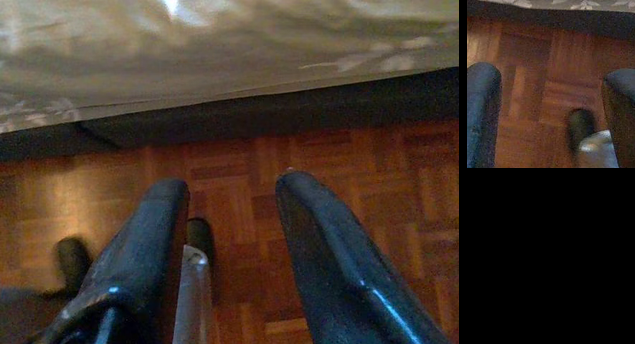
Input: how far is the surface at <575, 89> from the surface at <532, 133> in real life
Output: roughly 6.0 inches
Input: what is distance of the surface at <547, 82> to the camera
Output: roughly 27.1 inches
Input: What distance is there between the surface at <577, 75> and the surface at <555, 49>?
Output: roughly 3.3 inches
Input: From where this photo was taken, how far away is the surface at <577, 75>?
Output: roughly 27.2 inches
